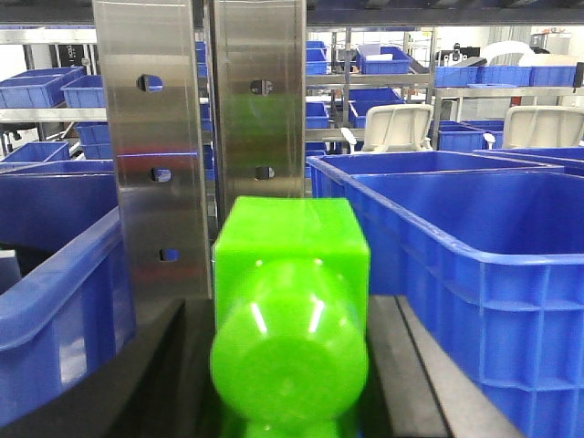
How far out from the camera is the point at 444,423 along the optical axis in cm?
6.9

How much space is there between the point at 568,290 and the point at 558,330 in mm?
24

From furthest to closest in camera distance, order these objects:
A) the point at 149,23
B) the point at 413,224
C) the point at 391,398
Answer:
1. the point at 413,224
2. the point at 149,23
3. the point at 391,398

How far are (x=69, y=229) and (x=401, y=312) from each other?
0.615 meters

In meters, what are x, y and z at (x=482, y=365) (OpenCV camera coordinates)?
(0.115, 0.096, 0.261)

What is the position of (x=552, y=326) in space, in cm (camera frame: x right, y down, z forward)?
(15.0, 7.1, 25.1)

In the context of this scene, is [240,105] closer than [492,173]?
Yes

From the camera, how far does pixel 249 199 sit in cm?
11.6

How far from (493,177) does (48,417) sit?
68.4 cm

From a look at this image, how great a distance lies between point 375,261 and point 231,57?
0.927ft

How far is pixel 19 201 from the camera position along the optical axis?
2.002ft

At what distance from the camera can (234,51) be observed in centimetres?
23.4

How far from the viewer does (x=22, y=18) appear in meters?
0.851

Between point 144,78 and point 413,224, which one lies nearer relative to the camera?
point 144,78

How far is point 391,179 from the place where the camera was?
0.650 metres

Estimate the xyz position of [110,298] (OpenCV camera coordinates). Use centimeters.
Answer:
(-11.1, 6.5, 29.3)

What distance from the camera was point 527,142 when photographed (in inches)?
91.38

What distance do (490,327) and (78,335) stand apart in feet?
0.746

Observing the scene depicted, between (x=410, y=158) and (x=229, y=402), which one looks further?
(x=410, y=158)

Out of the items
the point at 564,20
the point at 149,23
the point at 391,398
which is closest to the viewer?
the point at 391,398

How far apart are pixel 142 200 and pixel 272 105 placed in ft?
0.290

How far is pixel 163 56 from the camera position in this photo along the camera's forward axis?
224 millimetres

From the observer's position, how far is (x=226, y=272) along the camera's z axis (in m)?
0.092
